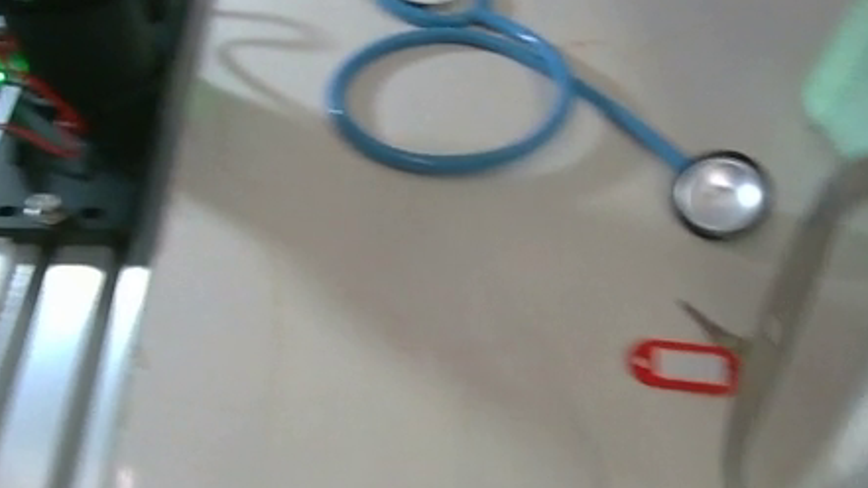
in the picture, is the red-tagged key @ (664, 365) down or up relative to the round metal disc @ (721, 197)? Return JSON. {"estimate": "down"}
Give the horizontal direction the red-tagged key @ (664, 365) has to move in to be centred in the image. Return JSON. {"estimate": "left"}
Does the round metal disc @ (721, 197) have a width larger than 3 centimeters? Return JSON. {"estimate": true}
